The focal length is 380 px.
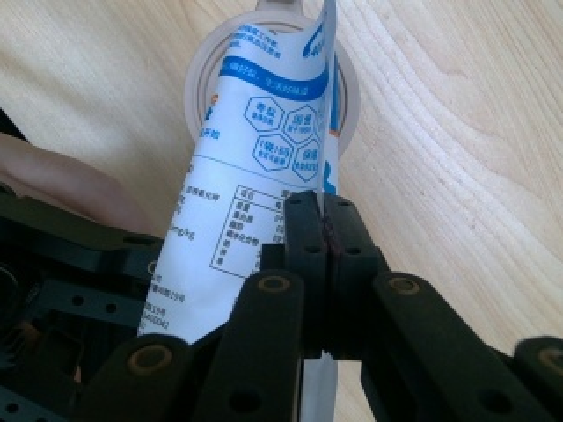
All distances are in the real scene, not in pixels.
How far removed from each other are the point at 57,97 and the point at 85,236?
0.568ft

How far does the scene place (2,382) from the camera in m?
0.122

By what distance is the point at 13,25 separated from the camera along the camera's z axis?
0.242 m

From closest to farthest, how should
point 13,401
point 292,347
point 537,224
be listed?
point 292,347 < point 13,401 < point 537,224

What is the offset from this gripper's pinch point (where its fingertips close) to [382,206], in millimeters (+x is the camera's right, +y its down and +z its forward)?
(63, -12, 160)

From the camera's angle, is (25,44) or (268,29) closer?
(268,29)

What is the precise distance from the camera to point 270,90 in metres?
0.137

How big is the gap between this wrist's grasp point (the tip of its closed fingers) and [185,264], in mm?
45

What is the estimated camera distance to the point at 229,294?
0.127 meters

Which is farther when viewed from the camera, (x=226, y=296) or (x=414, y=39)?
(x=414, y=39)

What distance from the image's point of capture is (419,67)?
0.261 meters

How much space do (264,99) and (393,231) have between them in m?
0.173

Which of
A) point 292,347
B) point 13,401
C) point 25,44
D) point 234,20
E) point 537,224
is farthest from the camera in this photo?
point 537,224

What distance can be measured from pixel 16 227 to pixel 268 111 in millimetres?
87

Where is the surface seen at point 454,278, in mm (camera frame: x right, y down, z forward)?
(130, 51, 284)

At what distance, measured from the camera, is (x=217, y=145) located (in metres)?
0.127

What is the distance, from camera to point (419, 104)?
0.264m

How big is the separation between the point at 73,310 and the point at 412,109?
236 mm

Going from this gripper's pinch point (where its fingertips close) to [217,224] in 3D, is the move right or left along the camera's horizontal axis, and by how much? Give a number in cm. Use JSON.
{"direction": "left", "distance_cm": 3.0}

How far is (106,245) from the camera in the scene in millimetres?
123

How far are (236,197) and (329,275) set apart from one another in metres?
0.051

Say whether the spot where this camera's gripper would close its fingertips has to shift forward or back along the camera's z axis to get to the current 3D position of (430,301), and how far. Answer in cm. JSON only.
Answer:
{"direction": "back", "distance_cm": 4.3}

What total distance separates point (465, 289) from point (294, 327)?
0.265m

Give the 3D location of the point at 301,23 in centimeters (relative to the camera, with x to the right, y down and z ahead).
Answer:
(0.9, -8.2, 16.7)

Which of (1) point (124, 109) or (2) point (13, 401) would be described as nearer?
(2) point (13, 401)

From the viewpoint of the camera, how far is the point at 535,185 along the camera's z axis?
0.277m

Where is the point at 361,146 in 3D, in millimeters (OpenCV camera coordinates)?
(56, -45, 266)
